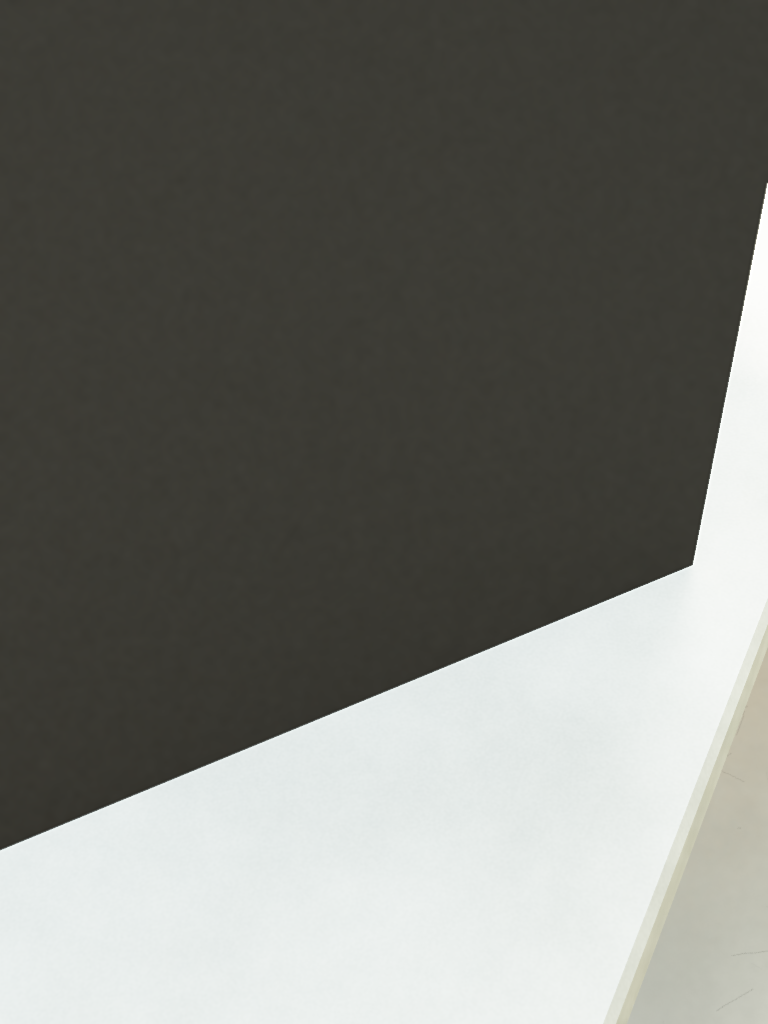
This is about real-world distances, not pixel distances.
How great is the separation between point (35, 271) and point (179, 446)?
0.148 feet

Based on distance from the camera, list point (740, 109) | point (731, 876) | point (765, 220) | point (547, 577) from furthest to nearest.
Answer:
point (731, 876)
point (765, 220)
point (547, 577)
point (740, 109)

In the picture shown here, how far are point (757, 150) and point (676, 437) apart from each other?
67 mm

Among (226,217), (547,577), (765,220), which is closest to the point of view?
(226,217)

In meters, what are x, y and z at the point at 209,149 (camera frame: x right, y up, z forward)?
(-0.026, 0.054, 0.218)

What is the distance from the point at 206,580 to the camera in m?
0.28

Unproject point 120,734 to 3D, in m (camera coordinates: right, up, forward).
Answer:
(-0.052, -0.044, 0.290)

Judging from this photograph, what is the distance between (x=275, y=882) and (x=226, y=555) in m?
0.07

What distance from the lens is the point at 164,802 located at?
303 millimetres

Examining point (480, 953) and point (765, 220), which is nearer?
point (480, 953)

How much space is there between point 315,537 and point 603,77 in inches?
3.90

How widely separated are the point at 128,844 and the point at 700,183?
17.0 cm

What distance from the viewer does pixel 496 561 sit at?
1.032ft

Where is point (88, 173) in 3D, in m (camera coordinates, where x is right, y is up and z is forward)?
(-0.042, 0.049, 0.211)

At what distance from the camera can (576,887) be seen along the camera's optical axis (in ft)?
0.94

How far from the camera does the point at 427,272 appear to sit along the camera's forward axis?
254 mm

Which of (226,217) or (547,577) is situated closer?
(226,217)

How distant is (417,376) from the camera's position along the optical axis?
269mm

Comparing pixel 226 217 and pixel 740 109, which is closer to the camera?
pixel 226 217

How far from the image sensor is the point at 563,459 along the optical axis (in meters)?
0.30

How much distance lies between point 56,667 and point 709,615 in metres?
0.15

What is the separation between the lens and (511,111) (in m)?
0.24

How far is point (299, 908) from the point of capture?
0.28m
